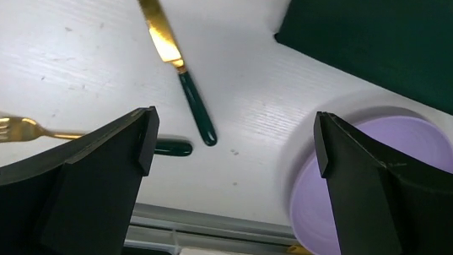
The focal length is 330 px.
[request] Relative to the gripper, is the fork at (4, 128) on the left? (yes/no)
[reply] yes
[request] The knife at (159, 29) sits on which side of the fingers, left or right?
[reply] Left, no doubt.
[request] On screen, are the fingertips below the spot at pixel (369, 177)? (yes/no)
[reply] No.
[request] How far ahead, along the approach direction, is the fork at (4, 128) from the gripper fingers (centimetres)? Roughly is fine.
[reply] 6 cm or so.
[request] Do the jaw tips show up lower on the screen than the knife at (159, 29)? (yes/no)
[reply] Yes.
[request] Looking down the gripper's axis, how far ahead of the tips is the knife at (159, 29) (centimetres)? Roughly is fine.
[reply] Around 13 cm to go.
